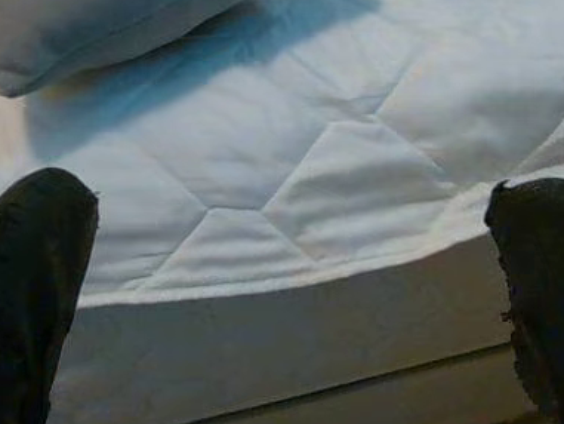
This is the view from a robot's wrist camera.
**Question:** Which is the more faraway one, the point at (298, 312) or the point at (122, 113)?
**Answer:** point at (298, 312)

**Question:** The point at (358, 233) vs the point at (159, 371), which is nearer the lens?
**Answer:** point at (358, 233)

**Question:** Depth of the point at (70, 94) minus depth of the point at (545, 343) (mm)?
**Answer:** 312

**Question:** i need the depth for the point at (375, 180)
Report lengths in mm.
**Answer:** 414

**Question:** Estimate the distance that separates the point at (545, 343) and the point at (375, 180). Report lengths in mm.
**Answer:** 327

